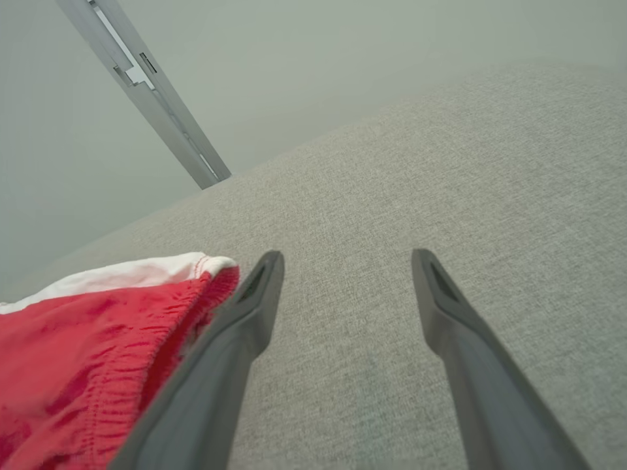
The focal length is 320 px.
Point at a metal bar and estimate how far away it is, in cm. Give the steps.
Position in the image: (146, 92)
Endpoints: (129, 98), (164, 72)
Apparent size = sqrt((164 - 129)**2 + (98 - 72)**2) = 44 px
Real size ~ 7.7 cm
Depth = focal length * real size / apparent size = 320 * 7.7 / 44 = 56.0 cm
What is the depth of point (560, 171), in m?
0.19
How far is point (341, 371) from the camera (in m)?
0.14
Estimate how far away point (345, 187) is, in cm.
25.0
